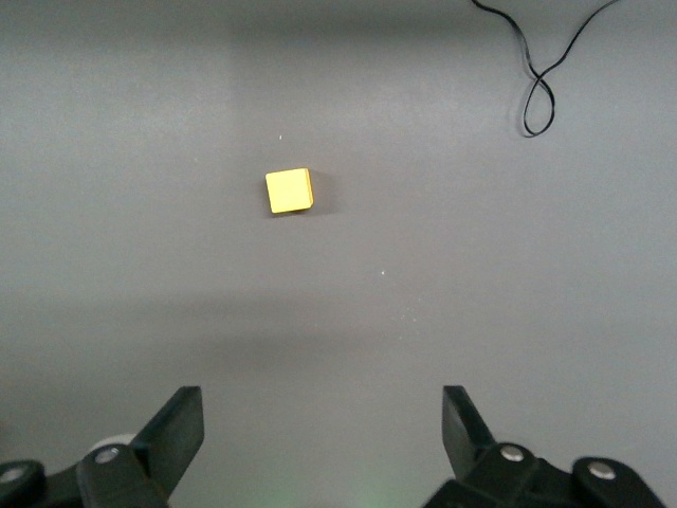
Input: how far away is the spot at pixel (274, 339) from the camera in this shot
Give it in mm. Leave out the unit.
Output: 611
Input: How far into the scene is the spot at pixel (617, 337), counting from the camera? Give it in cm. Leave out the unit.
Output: 60.6
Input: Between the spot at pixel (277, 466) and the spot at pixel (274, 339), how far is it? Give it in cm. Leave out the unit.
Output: 21.8
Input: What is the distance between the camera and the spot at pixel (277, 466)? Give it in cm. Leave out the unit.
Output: 65.4
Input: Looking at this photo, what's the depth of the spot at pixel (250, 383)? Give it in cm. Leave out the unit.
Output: 62.5
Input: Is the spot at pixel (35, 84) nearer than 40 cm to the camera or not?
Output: no
